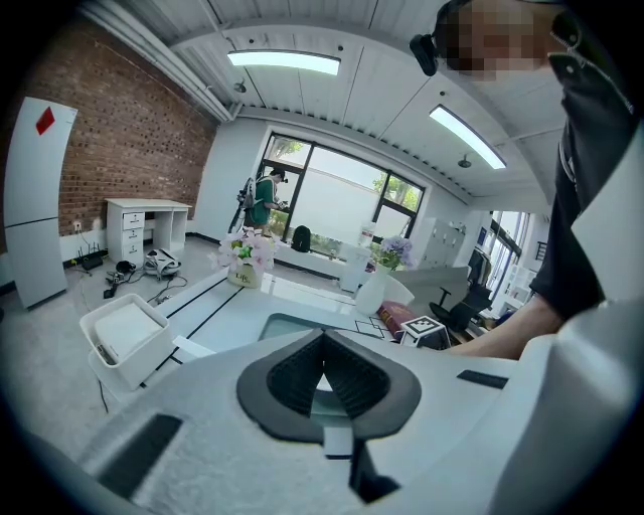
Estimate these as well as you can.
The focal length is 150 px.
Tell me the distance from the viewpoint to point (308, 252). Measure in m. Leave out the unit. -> 2.97
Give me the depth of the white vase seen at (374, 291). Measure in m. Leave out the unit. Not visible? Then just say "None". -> 0.56
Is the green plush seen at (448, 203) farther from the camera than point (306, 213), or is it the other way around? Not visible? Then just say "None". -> None
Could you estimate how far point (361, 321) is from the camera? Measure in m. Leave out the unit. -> 0.52
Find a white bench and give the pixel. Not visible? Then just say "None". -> (226, 303)
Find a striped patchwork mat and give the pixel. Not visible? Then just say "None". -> None
